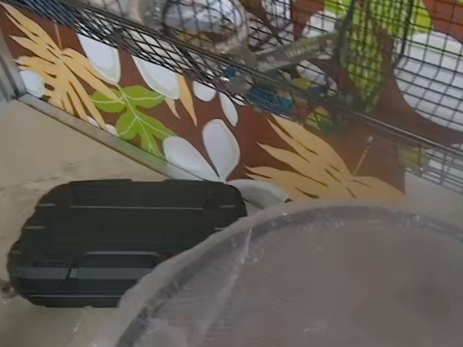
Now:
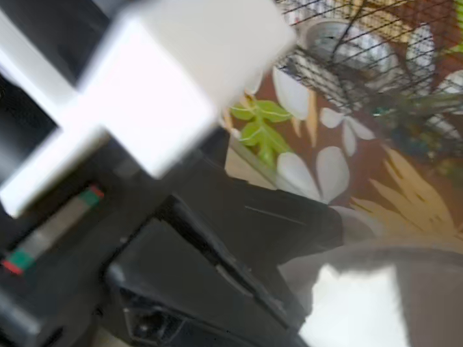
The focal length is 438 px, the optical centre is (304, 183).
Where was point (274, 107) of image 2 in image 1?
[144, 91]
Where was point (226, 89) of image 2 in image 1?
moved
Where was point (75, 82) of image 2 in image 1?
out of view
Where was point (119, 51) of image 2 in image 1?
out of view
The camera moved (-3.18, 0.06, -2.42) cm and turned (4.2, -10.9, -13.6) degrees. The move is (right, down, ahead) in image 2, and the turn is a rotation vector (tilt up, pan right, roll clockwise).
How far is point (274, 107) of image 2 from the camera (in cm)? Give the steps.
Same point in image 1: (144, 91)
Lens distortion: small, but non-square pixels can throw off triangulation
Depth by eye ≈ 69.3 cm
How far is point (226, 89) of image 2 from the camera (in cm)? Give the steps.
Same point in image 1: it moved, so can't triangulate
Depth by eye ≈ 7.0 cm
